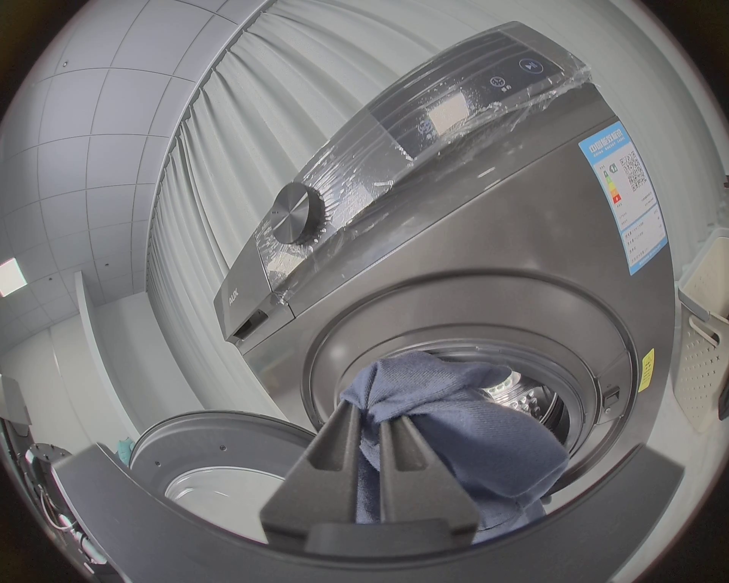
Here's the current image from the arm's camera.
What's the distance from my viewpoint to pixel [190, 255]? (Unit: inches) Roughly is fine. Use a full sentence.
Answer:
Seen from the camera, pixel [190, 255] lies at a depth of 50 inches.
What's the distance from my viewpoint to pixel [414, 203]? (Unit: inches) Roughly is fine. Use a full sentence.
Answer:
Seen from the camera, pixel [414, 203] lies at a depth of 5 inches.
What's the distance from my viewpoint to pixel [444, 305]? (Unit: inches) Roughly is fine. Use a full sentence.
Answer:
Seen from the camera, pixel [444, 305] lies at a depth of 6 inches.
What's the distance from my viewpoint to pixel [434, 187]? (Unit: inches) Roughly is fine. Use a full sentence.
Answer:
Seen from the camera, pixel [434, 187] lies at a depth of 5 inches.
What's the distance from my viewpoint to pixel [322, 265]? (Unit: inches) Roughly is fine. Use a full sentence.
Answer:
Seen from the camera, pixel [322, 265] lies at a depth of 7 inches.
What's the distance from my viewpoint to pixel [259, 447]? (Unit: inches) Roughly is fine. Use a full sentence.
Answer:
Seen from the camera, pixel [259, 447] lies at a depth of 9 inches.
